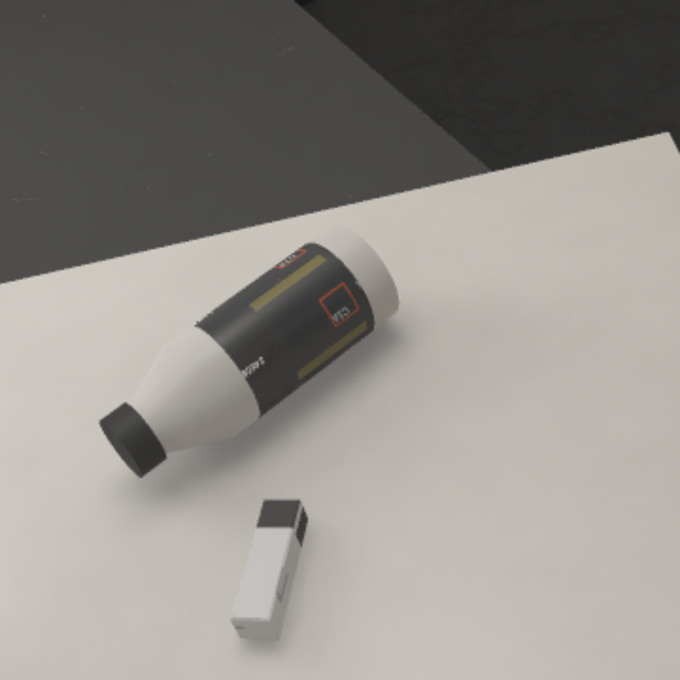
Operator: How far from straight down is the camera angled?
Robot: 49°.
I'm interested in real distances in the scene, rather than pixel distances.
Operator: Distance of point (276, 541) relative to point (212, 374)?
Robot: 3 in.
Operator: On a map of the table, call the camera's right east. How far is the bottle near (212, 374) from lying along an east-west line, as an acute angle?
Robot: 40°.
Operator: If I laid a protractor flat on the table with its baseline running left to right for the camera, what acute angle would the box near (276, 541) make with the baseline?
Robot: 80°.
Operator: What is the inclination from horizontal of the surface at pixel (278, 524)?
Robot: 0°.
